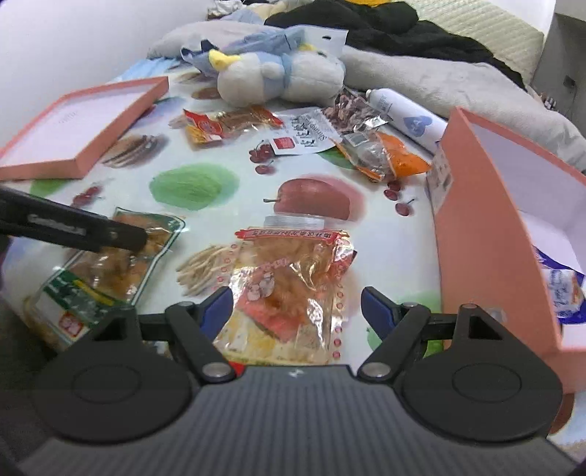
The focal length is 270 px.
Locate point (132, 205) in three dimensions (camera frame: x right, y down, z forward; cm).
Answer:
(-18.1, -2.3, 25.8)

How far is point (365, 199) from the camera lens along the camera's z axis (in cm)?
30.8

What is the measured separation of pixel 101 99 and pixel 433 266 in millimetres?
701

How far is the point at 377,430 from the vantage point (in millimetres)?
38

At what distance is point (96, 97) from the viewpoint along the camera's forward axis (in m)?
0.459

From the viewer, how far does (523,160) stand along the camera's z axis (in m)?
0.282

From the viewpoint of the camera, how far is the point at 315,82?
403 millimetres

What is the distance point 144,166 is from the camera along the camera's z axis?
1.009ft

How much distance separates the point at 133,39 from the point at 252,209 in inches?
53.44

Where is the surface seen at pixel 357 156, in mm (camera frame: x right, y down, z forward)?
(74, -88, 327)

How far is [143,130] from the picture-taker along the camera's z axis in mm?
371

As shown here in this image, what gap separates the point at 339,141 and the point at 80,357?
366mm

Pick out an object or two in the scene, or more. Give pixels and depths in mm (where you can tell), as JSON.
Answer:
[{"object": "plush toy", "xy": [278, 73], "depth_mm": 378}, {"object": "green-edged snack packet", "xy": [106, 271], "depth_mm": 174}, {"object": "red-trimmed clear snack bag", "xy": [289, 289]}, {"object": "open orange box", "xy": [487, 234], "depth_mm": 170}, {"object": "fruit-print tablecloth", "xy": [388, 234], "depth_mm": 275}]

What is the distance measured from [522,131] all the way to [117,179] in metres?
0.791

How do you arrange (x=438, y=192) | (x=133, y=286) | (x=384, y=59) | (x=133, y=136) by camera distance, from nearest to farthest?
1. (x=133, y=286)
2. (x=438, y=192)
3. (x=133, y=136)
4. (x=384, y=59)

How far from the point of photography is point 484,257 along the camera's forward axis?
0.168 meters

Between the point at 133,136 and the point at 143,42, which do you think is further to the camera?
the point at 143,42

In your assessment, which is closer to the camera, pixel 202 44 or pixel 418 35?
pixel 202 44
